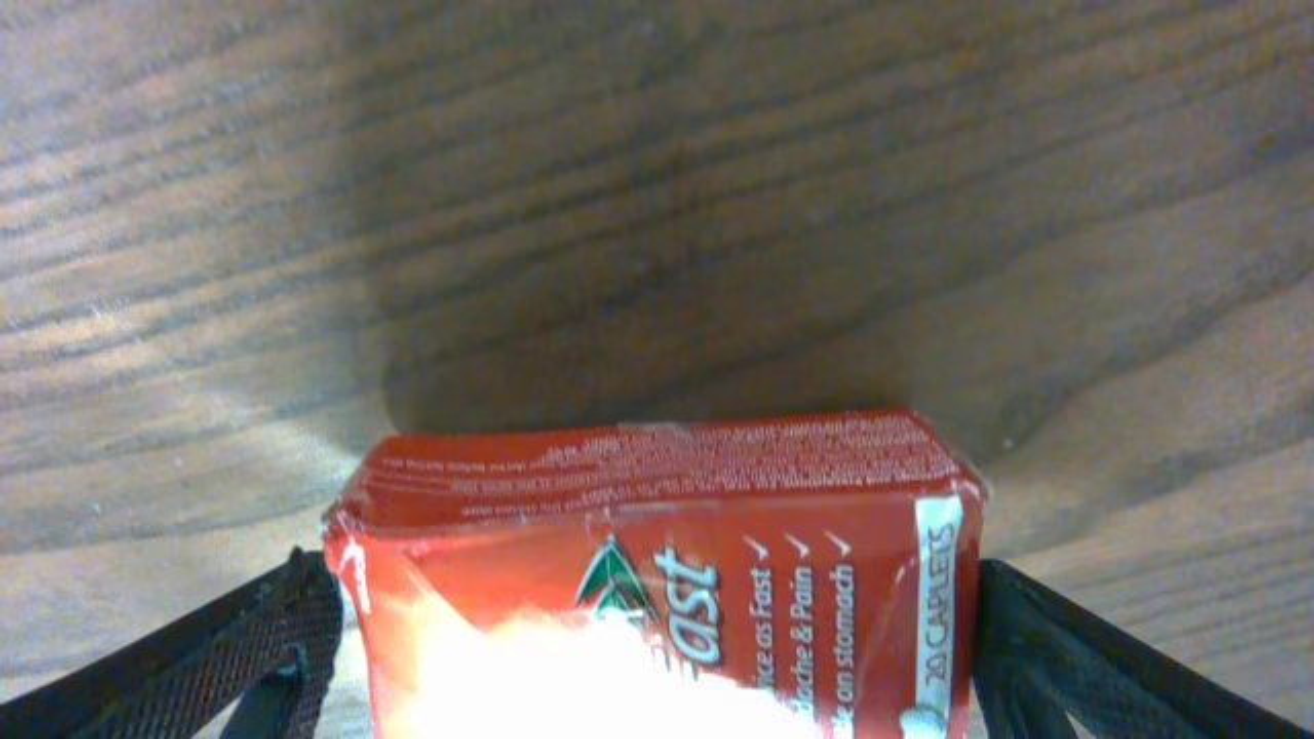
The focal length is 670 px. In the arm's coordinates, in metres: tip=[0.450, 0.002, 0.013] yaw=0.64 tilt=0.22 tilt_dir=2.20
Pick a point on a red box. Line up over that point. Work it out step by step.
Red box: pixel (658, 532)
Where the gripper would land: (649, 611)
Gap right in the picture ≈ 0.002 m
Gap up in the picture ≈ 0.017 m
Picture right, in the arm's axes = (cos(yaw), sin(yaw)) = (cos(0.64), sin(0.64)) = (0.802, 0.597)
Picture up, in the arm's axes = (-sin(yaw), cos(yaw)) = (-0.597, 0.802)
Move = gap right * picture right + gap up * picture up = 0.002 * (0.802, 0.597) + 0.017 * (-0.597, 0.802) = (-0.009, 0.015) m
Target = tip + move = (0.450, 0.002) + (-0.009, 0.015) = (0.441, 0.017) m
Length of the move = sqrt((-0.009)^2 + 0.015^2) = 0.017 m
Lined up to begin with (within 0.02 m)? 0.017 < 0.02, so yes
